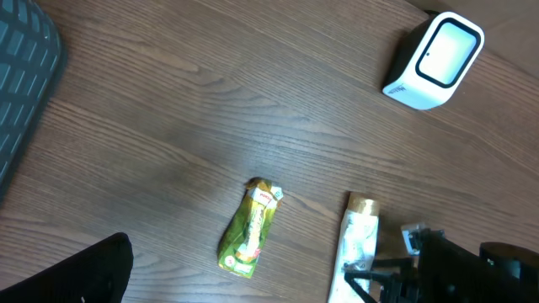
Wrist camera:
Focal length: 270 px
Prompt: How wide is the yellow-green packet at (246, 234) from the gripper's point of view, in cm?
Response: Around 5.4 cm.

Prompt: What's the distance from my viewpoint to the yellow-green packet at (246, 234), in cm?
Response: Around 37.9 cm.

